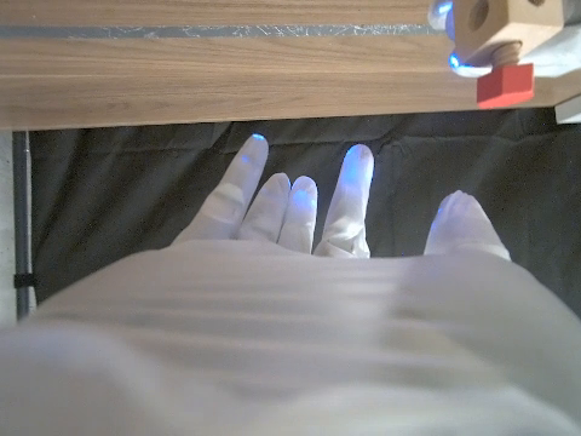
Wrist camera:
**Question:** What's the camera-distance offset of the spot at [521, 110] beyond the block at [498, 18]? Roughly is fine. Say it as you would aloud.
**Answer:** Fifty-eight centimetres.

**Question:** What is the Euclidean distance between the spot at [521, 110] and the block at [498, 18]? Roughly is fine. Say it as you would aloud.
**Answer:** Eighty centimetres.

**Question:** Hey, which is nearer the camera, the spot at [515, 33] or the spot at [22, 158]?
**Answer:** The spot at [515, 33].

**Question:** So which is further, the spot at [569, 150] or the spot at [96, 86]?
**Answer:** The spot at [569, 150].

